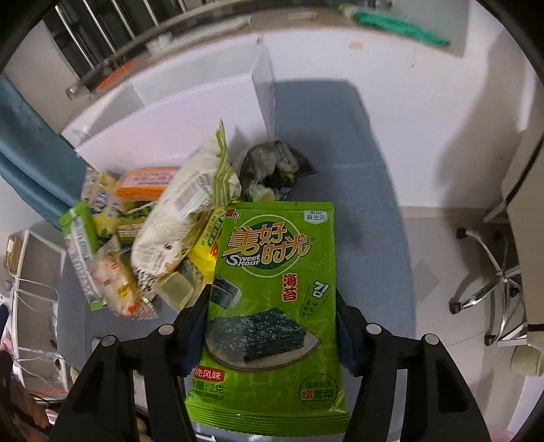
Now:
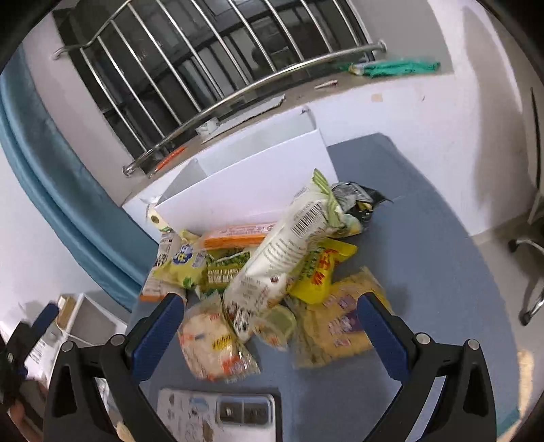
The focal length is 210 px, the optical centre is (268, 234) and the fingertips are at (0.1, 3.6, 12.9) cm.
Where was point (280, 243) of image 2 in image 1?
[164, 217]
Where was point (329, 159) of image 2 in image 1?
[260, 104]
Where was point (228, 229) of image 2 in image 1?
[142, 175]
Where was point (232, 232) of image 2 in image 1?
[144, 180]
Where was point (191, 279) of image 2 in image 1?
[107, 230]
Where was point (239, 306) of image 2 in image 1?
[140, 269]
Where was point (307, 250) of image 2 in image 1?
[198, 223]
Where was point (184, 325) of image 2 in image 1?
[94, 271]
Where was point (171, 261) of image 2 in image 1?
[89, 210]
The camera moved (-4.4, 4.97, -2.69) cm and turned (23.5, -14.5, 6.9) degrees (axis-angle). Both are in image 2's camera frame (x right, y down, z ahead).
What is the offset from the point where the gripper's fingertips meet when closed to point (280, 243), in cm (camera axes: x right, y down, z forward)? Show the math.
Match in image 1: (164, 217)
Lens distortion: small
Corrected for the turn = (164, 217) rotated by (-23.5, 14.5, -6.9) degrees = (224, 313)
Parallax in y = 313 − 243 = 70 px
Pixels from centre = 313 − 234 = 79 px
Depth = (focal length × move down − pixels from centre × move ahead) / parallax = (210 × 4.97 − 79 × (-2.69)) / 70 = (1043.7 − (-212.51)) / 70 = 1256.21 / 70 = 17.9 cm
Right of the camera = (x − centre x) × depth / focal length = (280 − 268) × 17.9 / 210 = 1.0 cm
Down from the camera = (y − centre y) × depth / focal length = (243 − 234) × 17.9 / 210 = 0.8 cm
Offset = (right, down, depth) − fingertips = (1.0, 0.8, 17.9) − (0.1, 3.6, 12.9) = (0.9, -2.8, 5.0) cm
Between the fingers? no
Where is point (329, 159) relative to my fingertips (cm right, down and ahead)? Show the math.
Match in image 1: (260, 104)
Lens distortion: too large to triangulate
Depth ≈ 25.0 cm
Right of the camera ≈ 7.9 cm
Down from the camera ≈ -9.7 cm
Offset = (right, down, depth) − fingertips = (7.9, -9.7, 25.0) − (0.1, 3.6, 12.9) = (7.8, -13.3, 12.1) cm
Between the fingers? no
